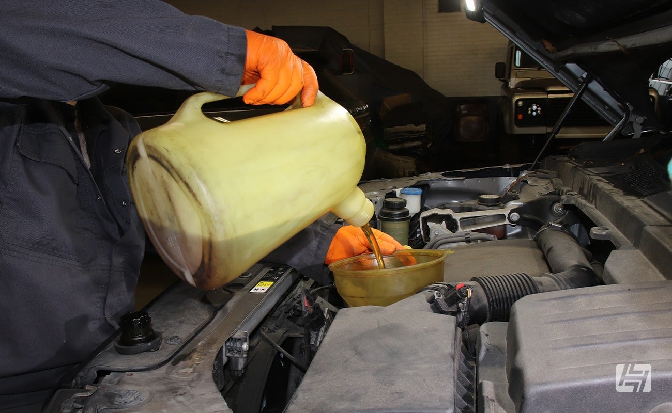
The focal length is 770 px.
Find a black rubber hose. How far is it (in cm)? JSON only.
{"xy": [524, 285], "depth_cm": 98.9}
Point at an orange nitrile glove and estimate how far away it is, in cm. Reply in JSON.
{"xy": [358, 243], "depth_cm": 124.9}
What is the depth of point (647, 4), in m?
1.223
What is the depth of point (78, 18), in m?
0.772
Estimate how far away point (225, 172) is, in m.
0.778
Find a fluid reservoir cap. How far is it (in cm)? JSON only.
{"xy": [136, 334], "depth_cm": 94.2}
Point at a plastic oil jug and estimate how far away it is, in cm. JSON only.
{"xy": [243, 183], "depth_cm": 79.0}
